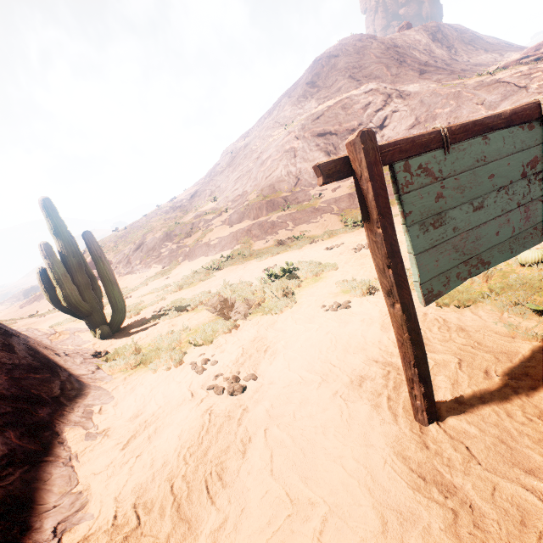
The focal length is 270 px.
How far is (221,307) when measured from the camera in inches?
216

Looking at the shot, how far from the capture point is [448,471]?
180cm

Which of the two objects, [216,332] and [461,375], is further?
[216,332]

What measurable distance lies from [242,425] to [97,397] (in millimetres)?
2739

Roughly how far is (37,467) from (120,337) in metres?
4.92

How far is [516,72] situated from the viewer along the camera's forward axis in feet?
62.3

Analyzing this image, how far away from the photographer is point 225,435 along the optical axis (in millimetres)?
2537

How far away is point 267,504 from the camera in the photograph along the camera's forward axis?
5.95 feet

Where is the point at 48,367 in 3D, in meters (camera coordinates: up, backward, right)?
(-1.54, -4.33, -3.55)

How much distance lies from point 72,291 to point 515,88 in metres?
27.1

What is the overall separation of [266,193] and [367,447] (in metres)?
22.8

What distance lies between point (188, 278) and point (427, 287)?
1369 centimetres

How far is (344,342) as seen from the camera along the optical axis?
3.72 m

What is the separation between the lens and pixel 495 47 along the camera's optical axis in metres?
55.7

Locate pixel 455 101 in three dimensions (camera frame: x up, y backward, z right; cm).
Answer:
(1227, -1958, 1325)

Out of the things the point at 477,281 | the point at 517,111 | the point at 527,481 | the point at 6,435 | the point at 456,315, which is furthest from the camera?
the point at 477,281

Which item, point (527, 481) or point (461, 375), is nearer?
point (527, 481)

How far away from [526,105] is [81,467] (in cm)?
540

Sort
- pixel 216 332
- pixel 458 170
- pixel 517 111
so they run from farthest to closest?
pixel 216 332 > pixel 517 111 > pixel 458 170

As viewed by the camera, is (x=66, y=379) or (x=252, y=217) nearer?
(x=66, y=379)

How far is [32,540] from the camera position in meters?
1.97

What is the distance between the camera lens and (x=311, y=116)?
2678cm

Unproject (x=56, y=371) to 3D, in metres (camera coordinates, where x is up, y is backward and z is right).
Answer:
(-1.60, -4.36, -3.46)
